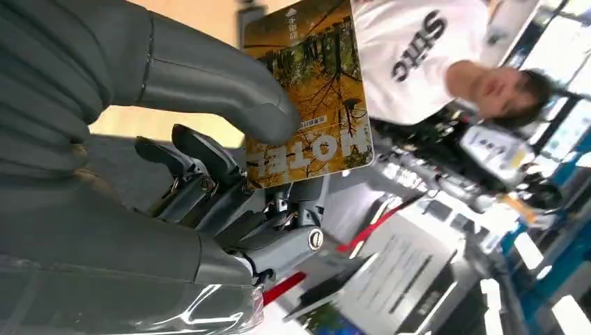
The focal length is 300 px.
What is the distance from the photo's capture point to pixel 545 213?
171.2 cm

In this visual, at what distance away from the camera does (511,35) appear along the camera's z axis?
8.064 ft

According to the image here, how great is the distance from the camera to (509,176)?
1693mm

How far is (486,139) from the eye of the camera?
1.75 meters

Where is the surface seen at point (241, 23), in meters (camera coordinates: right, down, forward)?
(-0.085, -0.229, 0.471)

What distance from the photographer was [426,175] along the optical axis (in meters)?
1.83

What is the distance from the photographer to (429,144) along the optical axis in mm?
1942

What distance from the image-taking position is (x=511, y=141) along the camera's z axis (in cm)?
171.7

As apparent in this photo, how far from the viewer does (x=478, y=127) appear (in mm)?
1791

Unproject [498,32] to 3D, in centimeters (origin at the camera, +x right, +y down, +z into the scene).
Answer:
(169.8, -114.9, 249.9)

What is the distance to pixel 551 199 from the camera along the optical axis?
1.73 meters
